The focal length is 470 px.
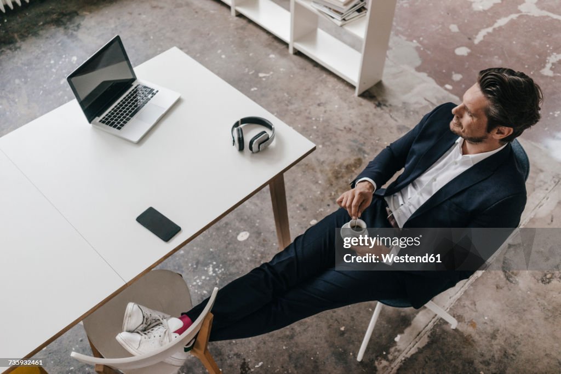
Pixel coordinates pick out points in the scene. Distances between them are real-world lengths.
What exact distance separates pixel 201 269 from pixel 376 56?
1771mm

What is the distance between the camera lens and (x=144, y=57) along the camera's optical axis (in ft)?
11.4

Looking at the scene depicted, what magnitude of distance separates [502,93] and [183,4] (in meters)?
3.11

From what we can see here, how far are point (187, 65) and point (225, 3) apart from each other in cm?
201

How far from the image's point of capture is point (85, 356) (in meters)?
1.33

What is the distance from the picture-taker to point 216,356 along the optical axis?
216 cm

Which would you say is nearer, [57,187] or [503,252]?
[57,187]

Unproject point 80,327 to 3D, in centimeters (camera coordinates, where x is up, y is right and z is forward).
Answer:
(-67, -95, 222)

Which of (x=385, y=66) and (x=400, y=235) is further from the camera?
(x=385, y=66)

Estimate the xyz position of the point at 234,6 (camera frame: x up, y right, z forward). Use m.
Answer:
(1.44, -0.37, 3.73)

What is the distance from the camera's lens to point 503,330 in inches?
87.0

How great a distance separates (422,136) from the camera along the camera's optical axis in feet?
6.15

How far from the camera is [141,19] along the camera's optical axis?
379 cm

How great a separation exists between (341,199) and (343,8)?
151 centimetres

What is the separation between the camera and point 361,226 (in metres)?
1.72

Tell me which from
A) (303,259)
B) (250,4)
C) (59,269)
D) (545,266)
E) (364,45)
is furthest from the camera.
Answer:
(250,4)

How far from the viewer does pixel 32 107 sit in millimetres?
3158

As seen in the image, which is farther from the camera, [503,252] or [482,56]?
[482,56]

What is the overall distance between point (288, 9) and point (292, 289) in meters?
2.70

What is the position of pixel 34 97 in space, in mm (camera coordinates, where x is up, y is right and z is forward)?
(619, -1696, 3223)

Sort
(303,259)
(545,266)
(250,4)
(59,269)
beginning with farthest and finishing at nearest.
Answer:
(250,4) > (545,266) > (303,259) > (59,269)

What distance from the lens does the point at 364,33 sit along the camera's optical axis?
9.59 ft

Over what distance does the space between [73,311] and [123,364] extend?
0.89ft
